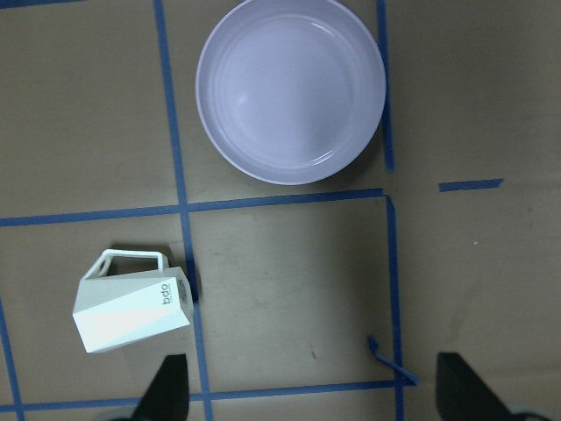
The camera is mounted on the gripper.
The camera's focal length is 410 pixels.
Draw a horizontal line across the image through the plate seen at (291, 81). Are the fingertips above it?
no
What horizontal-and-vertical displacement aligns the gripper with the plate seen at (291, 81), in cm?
left 0.3 cm, up 17.0 cm
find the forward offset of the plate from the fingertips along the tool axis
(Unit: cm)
about 30.3 cm
